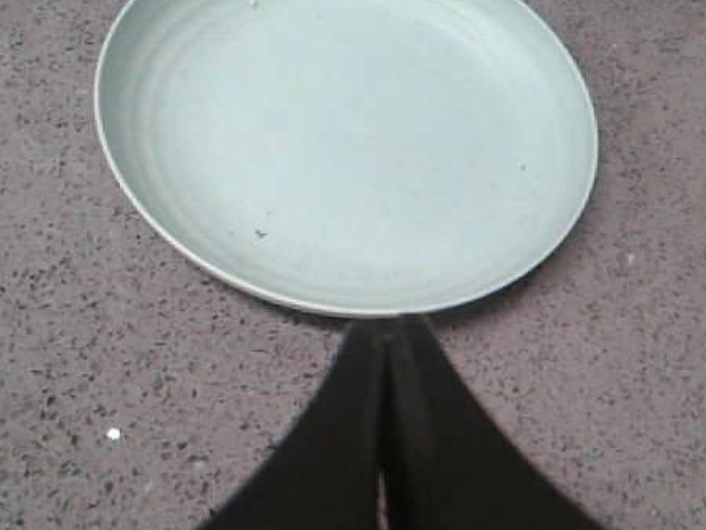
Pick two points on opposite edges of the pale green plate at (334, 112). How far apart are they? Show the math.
Real span ≈ 19.7 cm
Edge pixels: (96, 73), (594, 172)
Span in the image = √((594 − 96)² + (172 − 73)²) = 508 px
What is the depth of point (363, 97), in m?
0.342
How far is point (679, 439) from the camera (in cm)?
27.9
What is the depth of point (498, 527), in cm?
6.4
